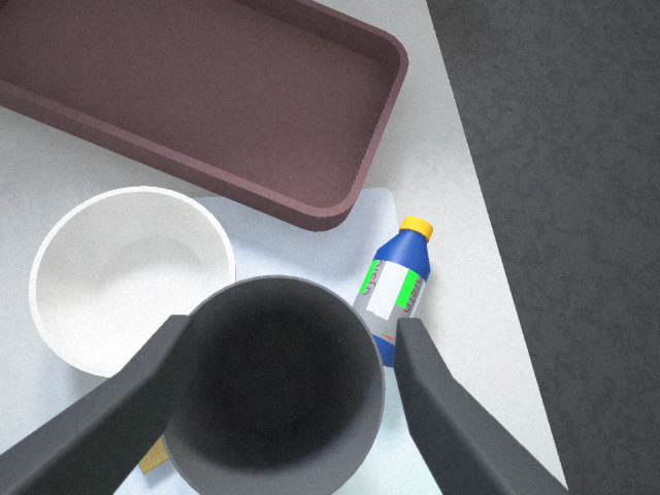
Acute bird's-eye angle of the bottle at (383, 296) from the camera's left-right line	65 deg
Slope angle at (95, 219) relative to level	72 deg
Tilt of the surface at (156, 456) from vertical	90 deg
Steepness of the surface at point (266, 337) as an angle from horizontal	0 deg
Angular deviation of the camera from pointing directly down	17 deg
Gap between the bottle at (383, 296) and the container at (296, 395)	0.4 inches
